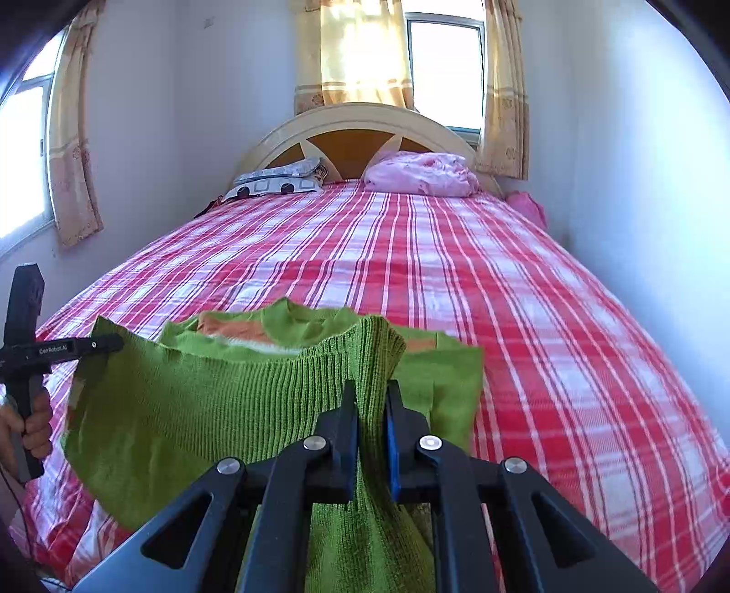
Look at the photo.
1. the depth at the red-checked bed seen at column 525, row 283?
roughly 47.9 cm
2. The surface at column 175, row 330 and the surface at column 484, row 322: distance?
roughly 47.4 cm
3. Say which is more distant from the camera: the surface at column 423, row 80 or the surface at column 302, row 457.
the surface at column 423, row 80
